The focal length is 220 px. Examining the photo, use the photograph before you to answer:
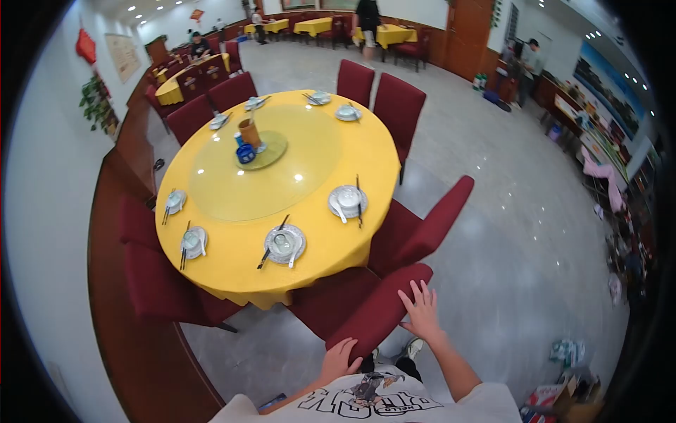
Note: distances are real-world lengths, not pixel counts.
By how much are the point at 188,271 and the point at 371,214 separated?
2.957 feet

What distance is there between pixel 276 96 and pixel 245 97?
1.314 ft

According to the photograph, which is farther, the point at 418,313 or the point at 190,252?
the point at 190,252

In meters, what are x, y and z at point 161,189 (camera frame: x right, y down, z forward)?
(-1.235, -0.124, 1.129)

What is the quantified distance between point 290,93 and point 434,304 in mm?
1749

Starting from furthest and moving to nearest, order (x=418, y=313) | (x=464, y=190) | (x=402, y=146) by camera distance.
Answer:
(x=402, y=146) > (x=464, y=190) > (x=418, y=313)

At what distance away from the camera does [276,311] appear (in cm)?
137.0

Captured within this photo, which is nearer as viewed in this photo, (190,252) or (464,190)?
(464,190)

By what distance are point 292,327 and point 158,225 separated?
1.119 m

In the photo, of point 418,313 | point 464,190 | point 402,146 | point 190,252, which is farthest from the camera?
point 402,146

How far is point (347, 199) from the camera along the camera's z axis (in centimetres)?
95.0

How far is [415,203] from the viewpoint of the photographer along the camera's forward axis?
210.1 cm

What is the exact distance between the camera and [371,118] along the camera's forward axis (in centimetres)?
131.3

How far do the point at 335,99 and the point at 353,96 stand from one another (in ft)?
0.698

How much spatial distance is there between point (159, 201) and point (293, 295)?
105.7cm

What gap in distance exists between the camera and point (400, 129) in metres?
1.491

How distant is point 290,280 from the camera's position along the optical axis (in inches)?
31.86

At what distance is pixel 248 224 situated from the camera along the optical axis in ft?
3.057

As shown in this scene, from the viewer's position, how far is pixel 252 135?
45.69 inches

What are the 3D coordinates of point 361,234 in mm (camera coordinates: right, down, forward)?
(92, 109, 891)

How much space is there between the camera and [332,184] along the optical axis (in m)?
1.047

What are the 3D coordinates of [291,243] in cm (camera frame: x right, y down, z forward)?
(-19.1, 14.1, 84.0)
